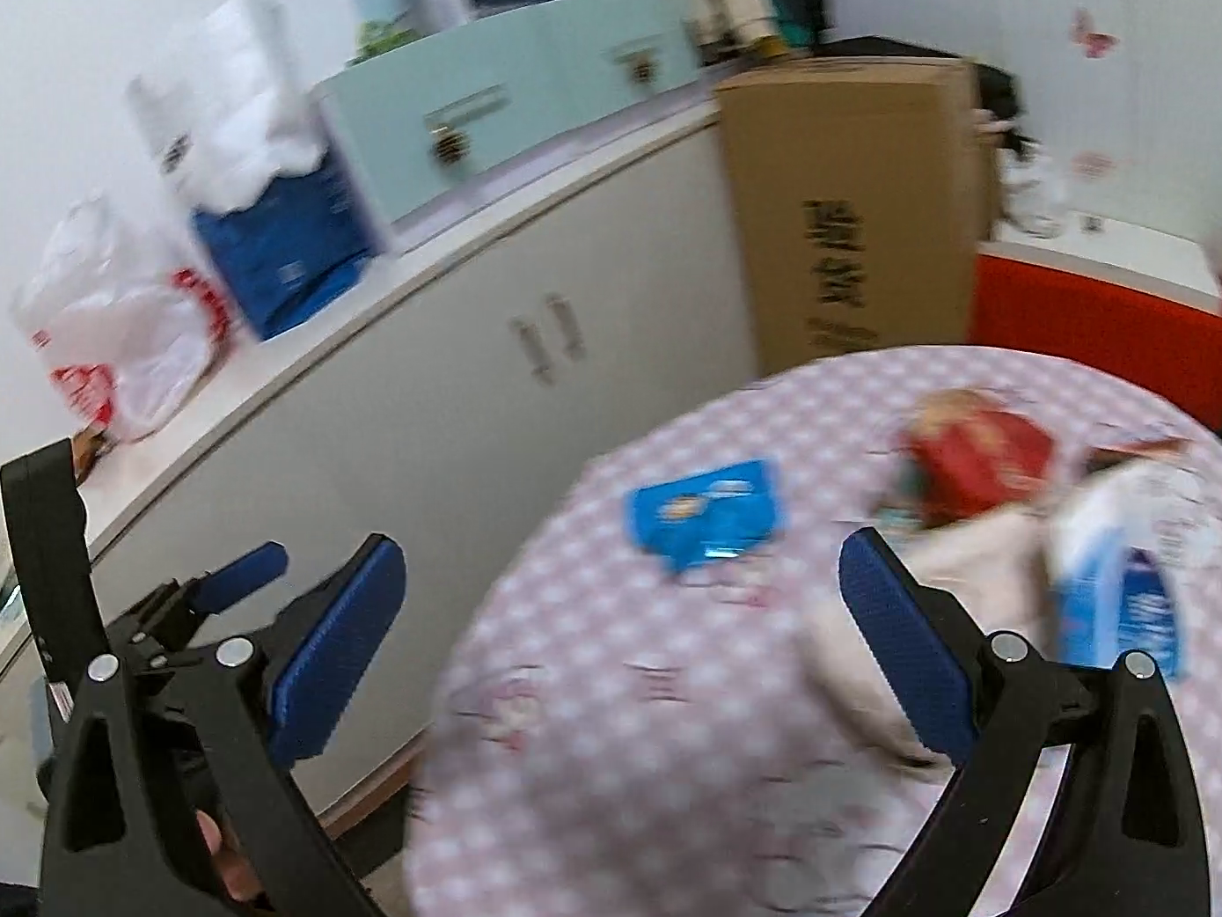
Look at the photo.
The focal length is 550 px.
- Which vertical edge of the picture, left or right, is furthest from the red packet near (980, 458)?
- Left.
- Seen from the camera, is the motion right or left when the hand shifts sideways from where the red packet near (980, 458) is to where the blue wrapper is?
- Left.
